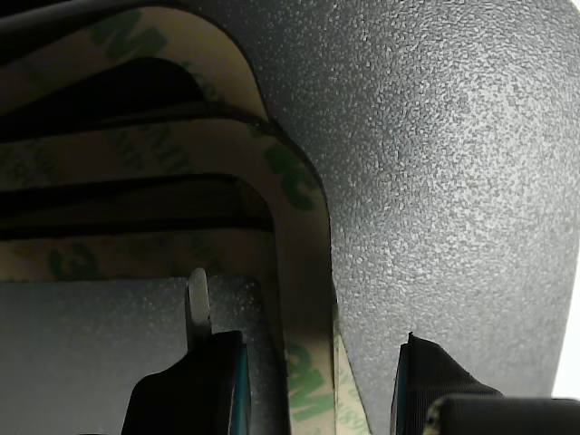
### What's the camera's distance to point (357, 76) (inches)? Format: JSON
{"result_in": 5.5}

### Is point (63, 156) or point (322, 128) the nearer one? Format: JSON
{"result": "point (63, 156)"}

### What's the z-distance of point (284, 62) from the camera (inches)? Format: JSON
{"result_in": 5.4}

### Depth of point (309, 142) from the viewer (inches)? Format: JSON
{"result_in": 5.7}

### I'd like the distance from the camera to point (289, 317). Give it in inches. Format: JSON
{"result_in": 5.1}

### Looking at this photo, what's the depth of point (438, 123) (inches)? Format: JSON
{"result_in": 5.7}

